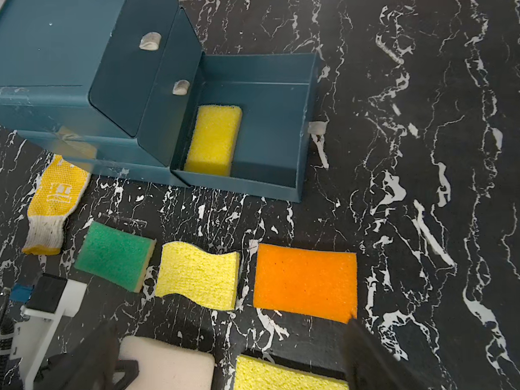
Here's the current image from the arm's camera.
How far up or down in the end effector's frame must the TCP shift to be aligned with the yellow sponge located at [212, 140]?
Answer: down by 2.7 inches
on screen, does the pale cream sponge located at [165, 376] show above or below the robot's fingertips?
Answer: below
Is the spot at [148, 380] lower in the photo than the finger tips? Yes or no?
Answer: yes
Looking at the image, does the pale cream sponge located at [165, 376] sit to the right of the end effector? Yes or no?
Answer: no
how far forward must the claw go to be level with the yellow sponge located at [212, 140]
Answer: 13.7 inches
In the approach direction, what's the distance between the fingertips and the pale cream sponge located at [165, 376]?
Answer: 5.1 inches
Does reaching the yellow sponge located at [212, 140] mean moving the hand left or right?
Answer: left
